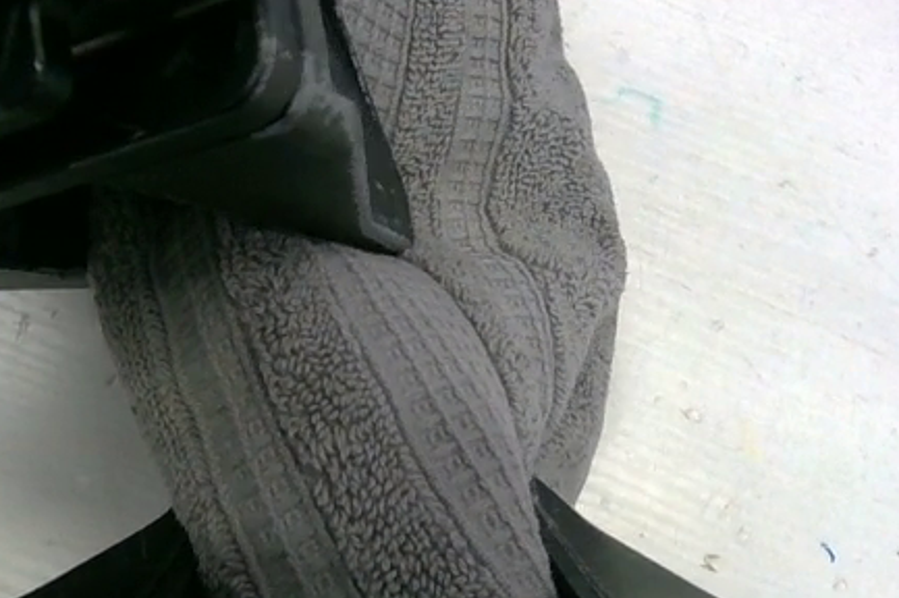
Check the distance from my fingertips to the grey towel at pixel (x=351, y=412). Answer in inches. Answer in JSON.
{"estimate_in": 2.1}
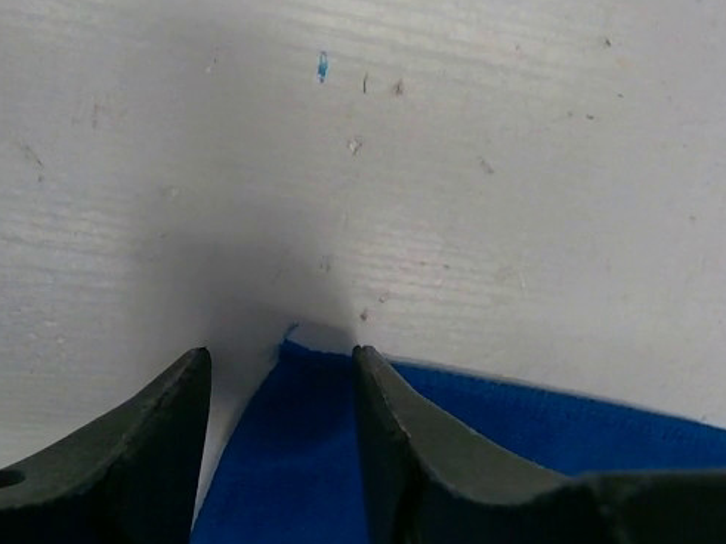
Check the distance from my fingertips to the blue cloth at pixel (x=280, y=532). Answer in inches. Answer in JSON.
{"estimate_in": 2.4}
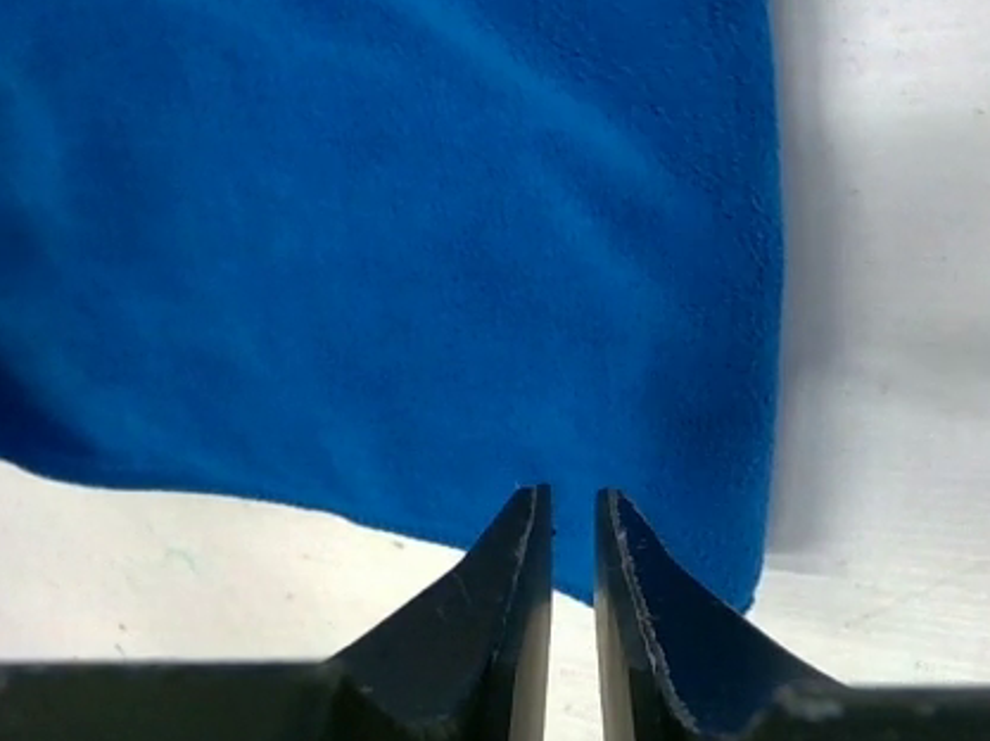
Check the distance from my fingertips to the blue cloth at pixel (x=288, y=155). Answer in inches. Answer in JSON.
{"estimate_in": 4.1}
